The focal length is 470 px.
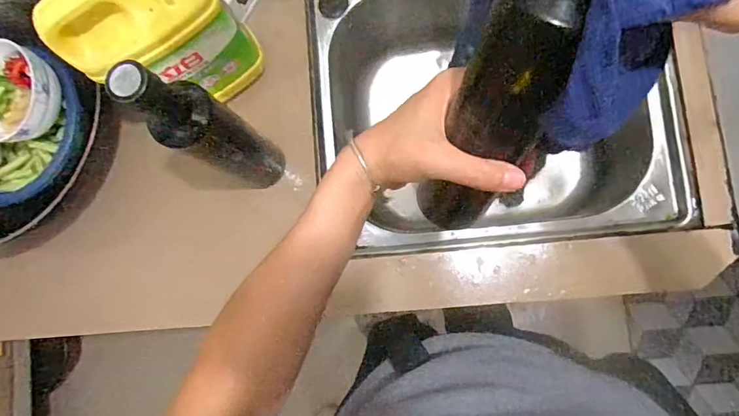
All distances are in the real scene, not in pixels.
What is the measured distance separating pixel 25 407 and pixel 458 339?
48.28 inches

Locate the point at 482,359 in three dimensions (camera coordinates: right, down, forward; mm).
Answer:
(91, 121, 378)

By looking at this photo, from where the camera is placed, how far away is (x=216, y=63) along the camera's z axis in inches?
20.51

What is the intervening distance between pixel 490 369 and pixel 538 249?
0.22 m

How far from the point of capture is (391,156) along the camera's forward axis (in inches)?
12.34

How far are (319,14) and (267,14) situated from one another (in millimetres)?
68

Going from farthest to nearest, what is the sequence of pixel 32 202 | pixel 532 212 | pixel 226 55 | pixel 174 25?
pixel 532 212, pixel 32 202, pixel 226 55, pixel 174 25

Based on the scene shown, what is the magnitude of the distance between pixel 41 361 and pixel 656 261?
53.00 inches

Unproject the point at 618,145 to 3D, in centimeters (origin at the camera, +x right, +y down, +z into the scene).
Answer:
(37.4, -9.4, 71.0)

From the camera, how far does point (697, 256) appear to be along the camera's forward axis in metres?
0.53

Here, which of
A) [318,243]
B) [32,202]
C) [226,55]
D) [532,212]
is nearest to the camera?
[318,243]

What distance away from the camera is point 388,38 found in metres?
0.67

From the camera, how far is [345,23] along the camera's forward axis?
0.64 metres

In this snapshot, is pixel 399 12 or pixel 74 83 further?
pixel 399 12

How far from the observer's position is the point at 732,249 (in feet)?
1.71

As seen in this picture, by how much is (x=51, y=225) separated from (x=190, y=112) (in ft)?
0.99

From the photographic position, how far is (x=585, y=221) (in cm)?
59.2

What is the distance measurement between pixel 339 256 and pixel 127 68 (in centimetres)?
19.7

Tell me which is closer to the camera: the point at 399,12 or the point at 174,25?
the point at 174,25

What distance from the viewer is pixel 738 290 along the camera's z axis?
1.688 feet

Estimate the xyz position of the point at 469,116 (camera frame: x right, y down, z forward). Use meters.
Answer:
(0.061, -0.055, 0.285)

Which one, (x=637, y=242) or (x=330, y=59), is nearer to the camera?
(x=637, y=242)

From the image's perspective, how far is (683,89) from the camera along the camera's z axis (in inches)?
21.61
